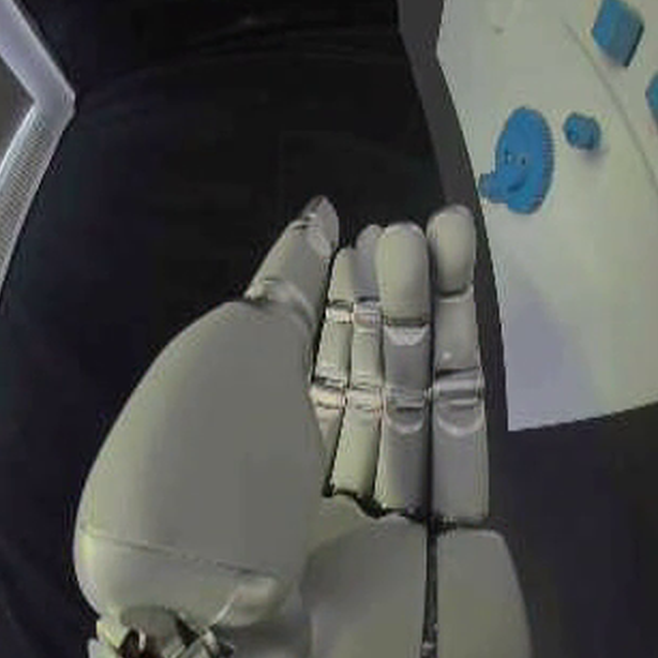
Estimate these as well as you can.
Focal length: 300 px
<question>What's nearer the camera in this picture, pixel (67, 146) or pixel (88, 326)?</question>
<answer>Pixel (88, 326)</answer>
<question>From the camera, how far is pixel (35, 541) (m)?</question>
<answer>Around 0.469 m</answer>
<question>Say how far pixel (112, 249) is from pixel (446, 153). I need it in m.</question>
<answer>Around 0.893 m</answer>
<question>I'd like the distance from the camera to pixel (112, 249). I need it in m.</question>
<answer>Around 0.708 m</answer>
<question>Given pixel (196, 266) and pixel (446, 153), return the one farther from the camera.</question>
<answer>Pixel (196, 266)</answer>
